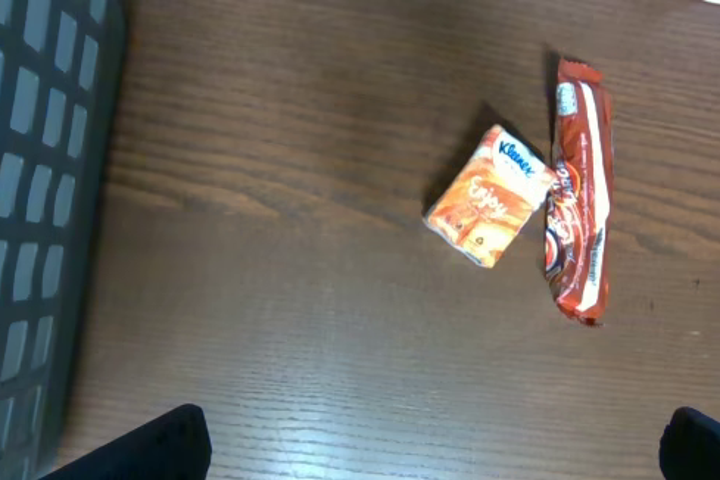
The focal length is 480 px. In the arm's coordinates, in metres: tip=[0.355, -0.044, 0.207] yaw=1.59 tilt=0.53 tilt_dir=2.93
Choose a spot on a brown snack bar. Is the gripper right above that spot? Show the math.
Brown snack bar: at (580, 193)
Spot straight below the gripper: (385, 337)
Error right in the picture ~ 0.121 m
Error up in the picture ~ 0.094 m
Picture right, in the arm's axes = (cos(yaw), sin(yaw)) = (cos(1.59), sin(1.59)) = (-0.019, 1.000)
Picture up, in the arm's axes = (-sin(yaw), cos(yaw)) = (-1.000, -0.019)
Move = error right * picture right + error up * picture up = 0.121 * (-0.019, 1.000) + 0.094 * (-1.000, -0.019) = (-0.096, 0.119) m
New position = tip + move = (0.355, -0.044) + (-0.096, 0.119) = (0.259, 0.075) m
Length of the move = sqrt((-0.096)**2 + 0.119**2) = 0.153 m
Lined up (within 0.02 m)? 0.153 >= 0.02, so no
